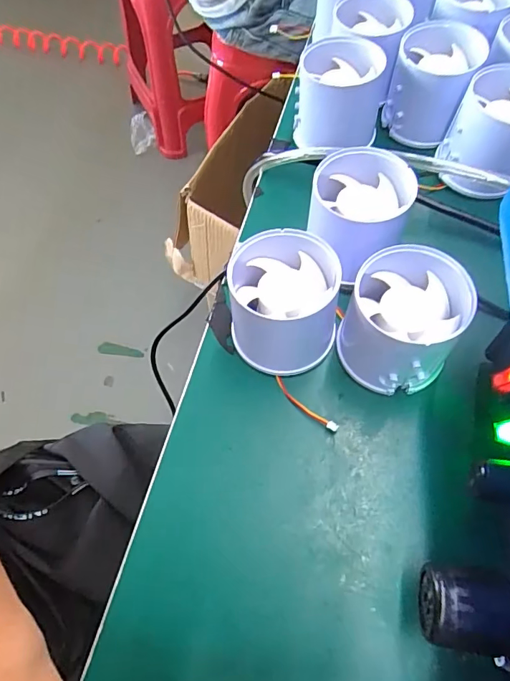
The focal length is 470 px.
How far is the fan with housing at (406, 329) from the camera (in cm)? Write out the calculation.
Edge pixels: (441, 251), (359, 385)
Physical span ≈ 7.6 cm
Span in pixels = √((441 − 359)² + (385 − 251)²) = 157 px
Depth = focal length × physical span ÷ span in pixels = 470 × 7.6 ÷ 157 = 22.8 cm
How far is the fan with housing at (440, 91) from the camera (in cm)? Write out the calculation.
Edge pixels: (460, 22), (395, 141)
Physical span ≈ 8.7 cm
Span in pixels = √((460 − 395)² + (141 − 22)²) = 136 px
Depth = focal length × physical span ÷ span in pixels = 470 × 8.7 ÷ 136 = 30.1 cm
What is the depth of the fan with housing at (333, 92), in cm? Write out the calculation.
Edge pixels: (339, 37), (339, 148)
Physical span ≈ 7.4 cm
Span in pixels = 148 − 37 = 111 px
Depth = focal length × physical span ÷ span in pixels = 470 × 7.4 ÷ 111 = 31.3 cm
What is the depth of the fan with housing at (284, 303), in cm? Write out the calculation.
Edge pixels: (284, 228), (284, 376)
Physical span ≈ 7.4 cm
Span in pixels = 376 − 228 = 148 px
Depth = focal length × physical span ÷ span in pixels = 470 × 7.4 ÷ 148 = 23.5 cm
